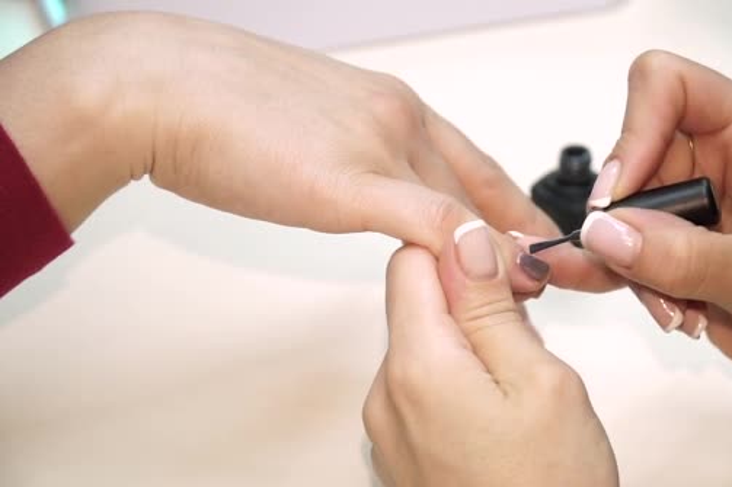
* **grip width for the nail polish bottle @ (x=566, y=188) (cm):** 2.3
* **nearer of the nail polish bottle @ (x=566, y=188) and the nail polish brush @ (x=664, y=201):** nail polish brush
